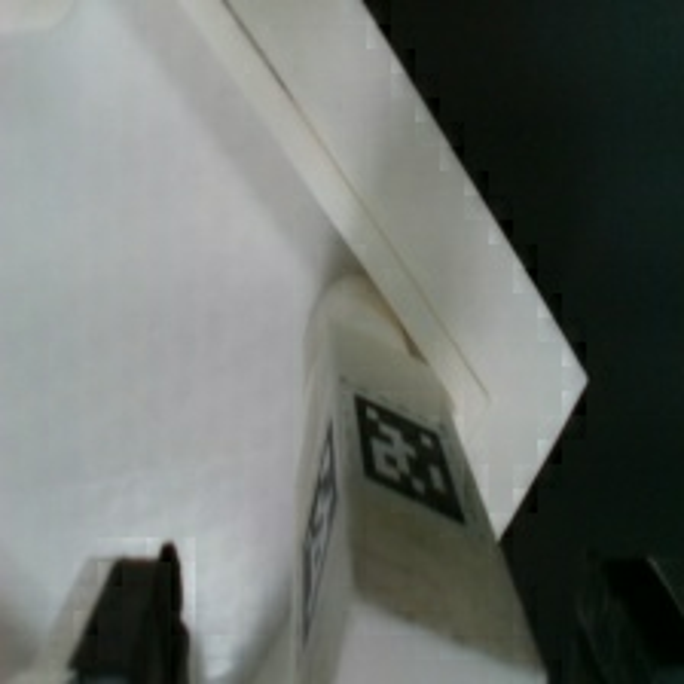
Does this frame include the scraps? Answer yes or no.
no

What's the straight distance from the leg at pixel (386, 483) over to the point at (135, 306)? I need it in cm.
9.8 cm

